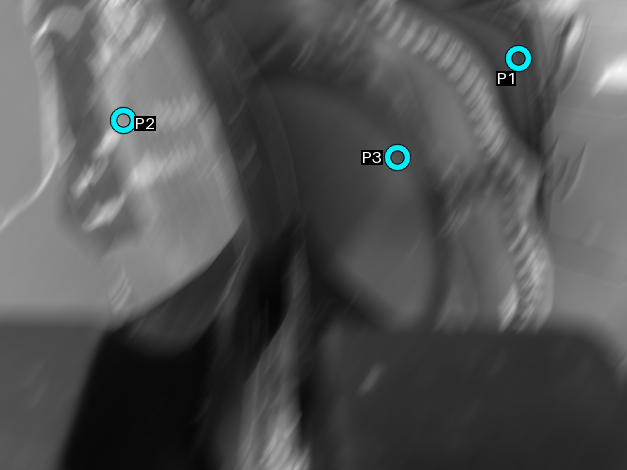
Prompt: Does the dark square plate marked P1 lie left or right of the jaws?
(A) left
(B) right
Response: (B)

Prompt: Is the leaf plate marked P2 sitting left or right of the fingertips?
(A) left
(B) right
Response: (A)

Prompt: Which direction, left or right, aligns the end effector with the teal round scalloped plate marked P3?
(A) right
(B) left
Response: (A)

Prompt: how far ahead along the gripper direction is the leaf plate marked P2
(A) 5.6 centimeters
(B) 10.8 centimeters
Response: (A)

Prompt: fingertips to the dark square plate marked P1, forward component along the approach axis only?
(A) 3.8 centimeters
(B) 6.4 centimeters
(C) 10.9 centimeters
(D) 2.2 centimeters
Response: (A)

